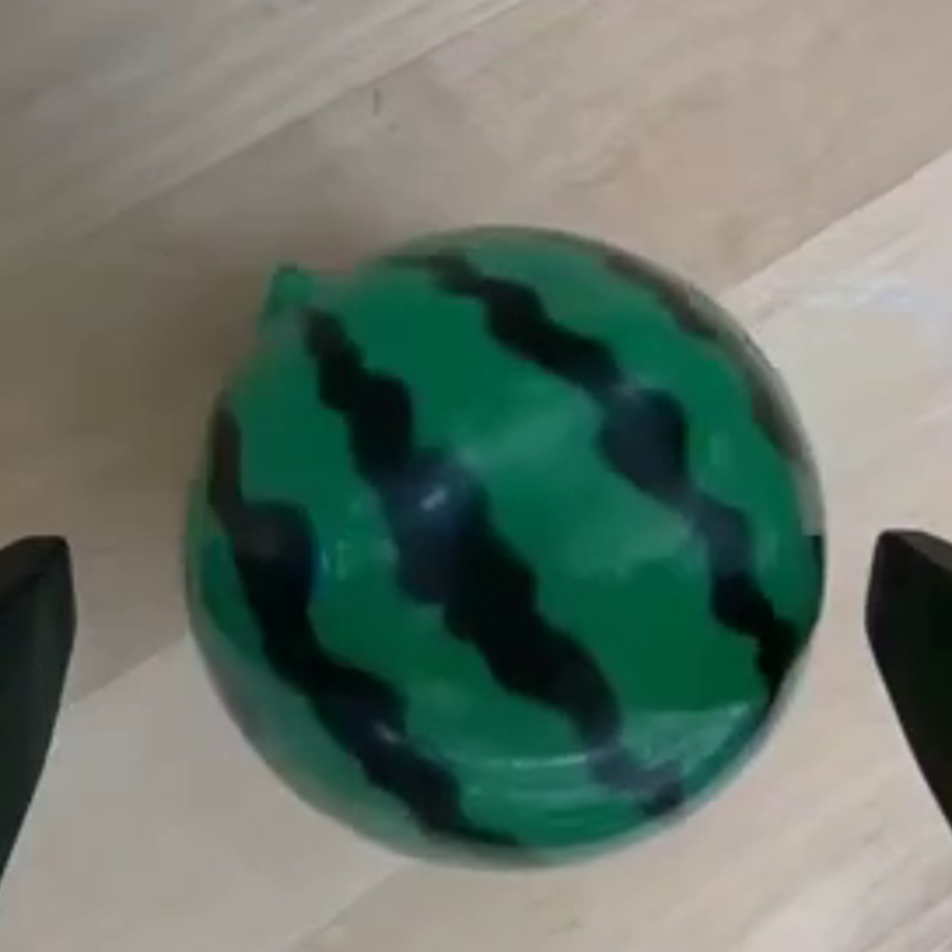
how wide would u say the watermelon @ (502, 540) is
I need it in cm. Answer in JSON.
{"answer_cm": 5.5}
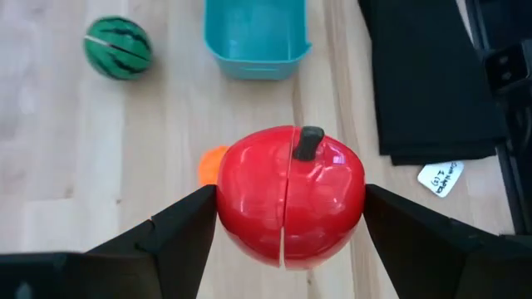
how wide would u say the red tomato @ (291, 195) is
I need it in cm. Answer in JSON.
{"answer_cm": 5.4}
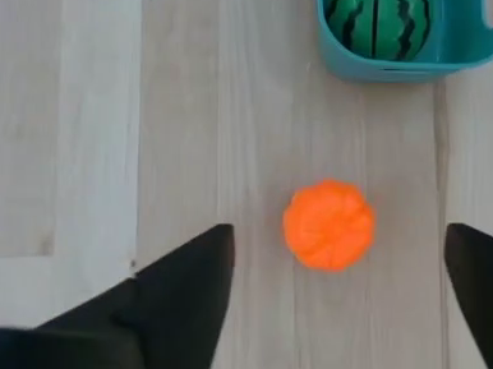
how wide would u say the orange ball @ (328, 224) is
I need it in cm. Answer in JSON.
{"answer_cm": 5.0}
